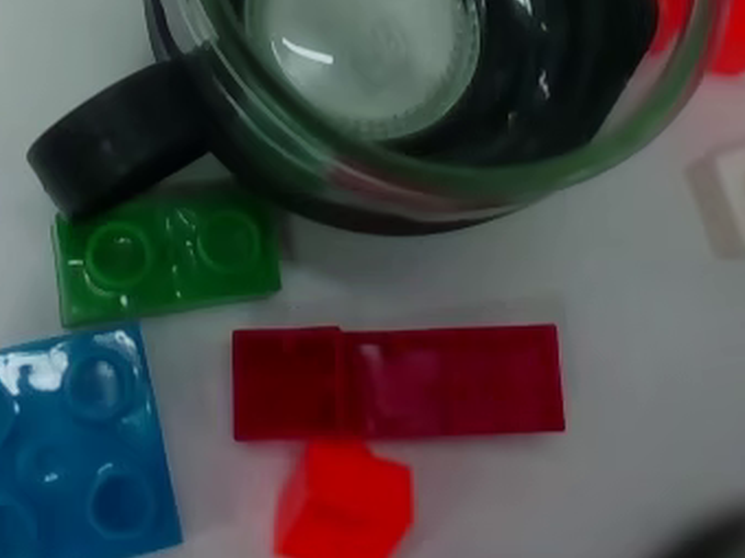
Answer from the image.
estimated depth of the blue four-stud square brick seen at [47, 458] = 184 millimeters
gripper opening for the dark red flat bar seen at [395, 381] = 16 millimeters
camera-to-small red cube seen at [340, 508] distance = 186 millimeters
